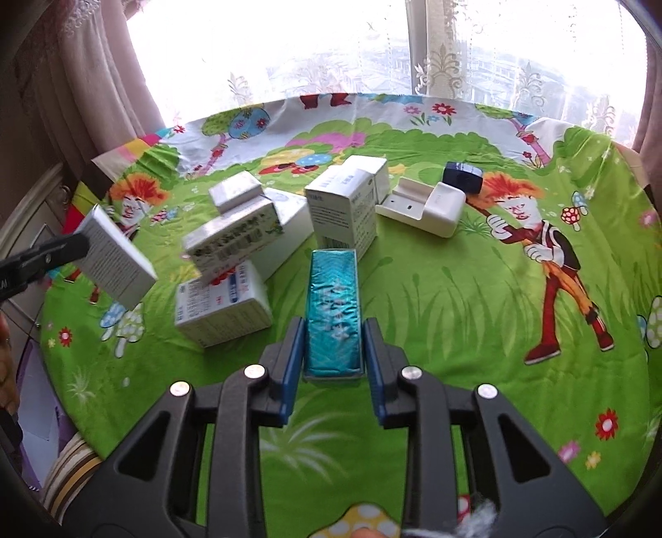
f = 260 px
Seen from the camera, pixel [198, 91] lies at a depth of 18.2 in.
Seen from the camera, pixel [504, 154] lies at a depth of 12.2 in.
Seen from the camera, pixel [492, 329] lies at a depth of 6.2 in.
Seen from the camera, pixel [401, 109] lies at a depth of 15.6 in.
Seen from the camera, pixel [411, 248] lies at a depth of 8.7 in.
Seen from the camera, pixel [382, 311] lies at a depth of 7.3 in.
